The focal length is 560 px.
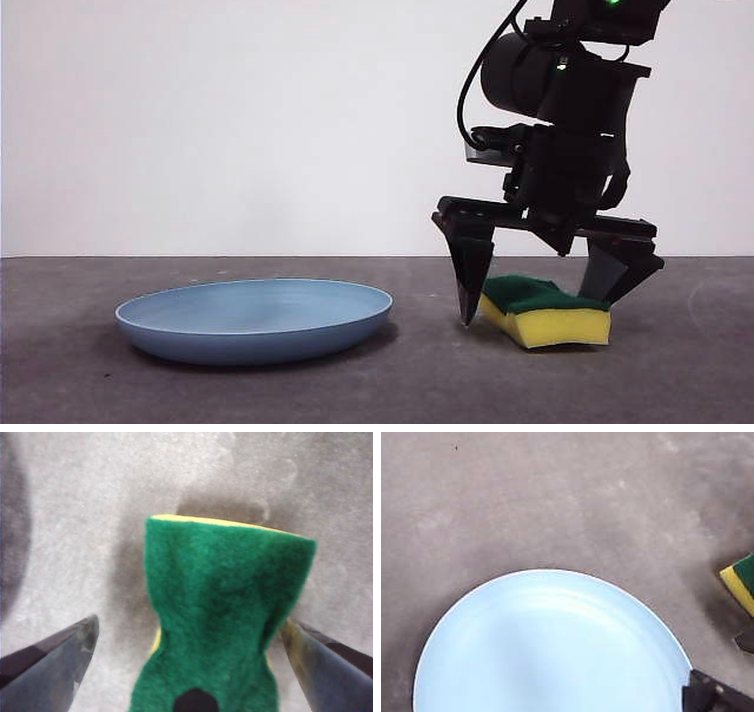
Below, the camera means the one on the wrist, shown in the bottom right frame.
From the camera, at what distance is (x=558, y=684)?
1.366 ft

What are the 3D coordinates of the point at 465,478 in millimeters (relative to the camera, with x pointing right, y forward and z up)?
(-94, 504, 86)

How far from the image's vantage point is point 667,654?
0.435 m

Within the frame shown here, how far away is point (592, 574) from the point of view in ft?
1.576

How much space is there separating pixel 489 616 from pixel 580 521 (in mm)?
135

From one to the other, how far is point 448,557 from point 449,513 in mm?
46

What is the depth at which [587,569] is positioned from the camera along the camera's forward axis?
48.3cm

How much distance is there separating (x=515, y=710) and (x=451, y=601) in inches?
3.98

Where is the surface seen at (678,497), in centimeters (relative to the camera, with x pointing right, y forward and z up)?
(10.4, 54.6, 7.0)

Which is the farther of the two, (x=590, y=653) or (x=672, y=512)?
(x=672, y=512)

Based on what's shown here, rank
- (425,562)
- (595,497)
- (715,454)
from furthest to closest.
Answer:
(715,454)
(595,497)
(425,562)

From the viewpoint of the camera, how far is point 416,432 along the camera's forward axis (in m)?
0.520

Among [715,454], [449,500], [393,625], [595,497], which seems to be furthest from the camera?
[715,454]

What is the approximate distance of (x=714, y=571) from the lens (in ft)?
1.673

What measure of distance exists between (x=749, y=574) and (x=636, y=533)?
100mm

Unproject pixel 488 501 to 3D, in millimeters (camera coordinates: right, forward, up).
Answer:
(-71, 497, 64)

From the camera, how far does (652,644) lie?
1.443 feet

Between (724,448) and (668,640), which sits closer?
(668,640)

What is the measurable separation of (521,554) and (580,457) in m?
0.130

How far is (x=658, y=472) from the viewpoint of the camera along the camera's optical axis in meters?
0.558

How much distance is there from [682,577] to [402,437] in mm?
286

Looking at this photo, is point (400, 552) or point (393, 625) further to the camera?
point (400, 552)

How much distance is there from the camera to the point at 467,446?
1.722ft
